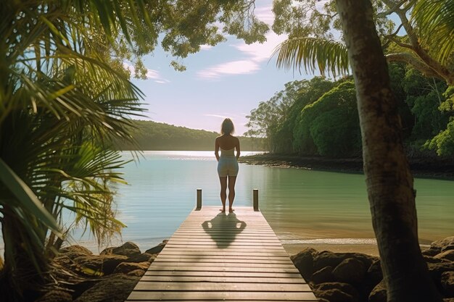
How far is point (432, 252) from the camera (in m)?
8.242
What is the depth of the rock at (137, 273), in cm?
610.7
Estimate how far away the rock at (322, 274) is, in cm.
669.1
